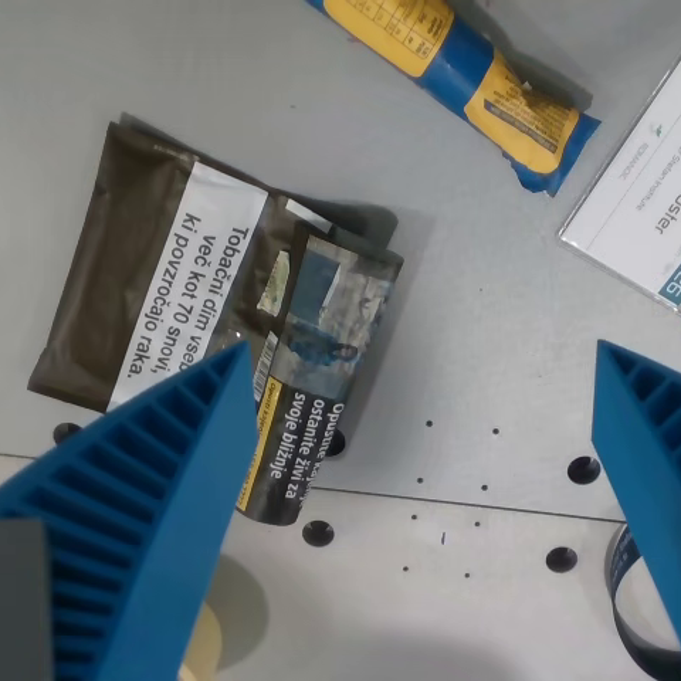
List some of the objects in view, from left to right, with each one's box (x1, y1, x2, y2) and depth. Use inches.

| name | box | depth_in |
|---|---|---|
| brown tobacco pouch | [28, 123, 402, 411] | 16.4 |
| blue yellow packet | [306, 0, 599, 196] | 14.4 |

